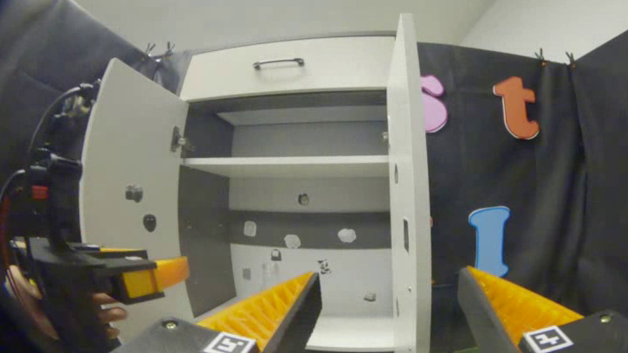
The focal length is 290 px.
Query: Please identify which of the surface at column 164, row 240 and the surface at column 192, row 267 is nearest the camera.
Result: The surface at column 164, row 240.
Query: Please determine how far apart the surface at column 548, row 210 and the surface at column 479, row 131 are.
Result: 42.2 centimetres.
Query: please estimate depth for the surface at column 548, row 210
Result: 70.0 centimetres.
